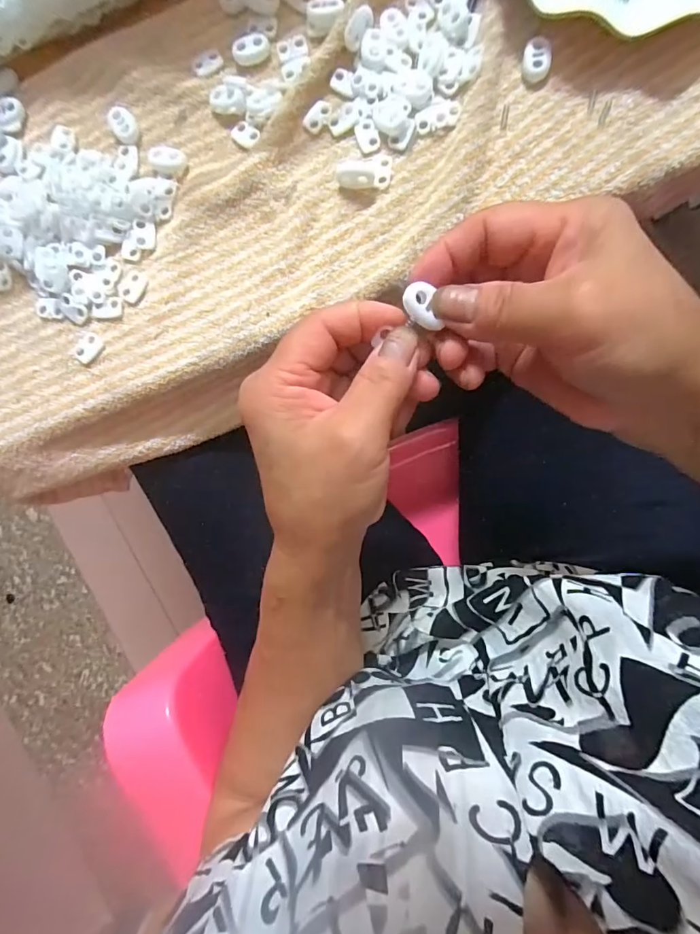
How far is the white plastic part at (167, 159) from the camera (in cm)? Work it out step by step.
Opposite edges: (147, 161), (187, 161)
True size ≈ 2.4 cm
Size in the image = 187 - 147 = 40 px
Focal length ≈ 450 px
Distance from the camera = focal length × true size / size in the image = 450 × 2.4 / 40 = 27.0 cm
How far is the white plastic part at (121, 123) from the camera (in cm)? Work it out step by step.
Opposite edges: (115, 105), (135, 145)
True size ≈ 2.7 cm
Size in the image = √((135 - 115)² + (145 - 105)²) = 45 px
Distance from the camera = focal length × true size / size in the image = 450 × 2.7 / 45 = 27.0 cm
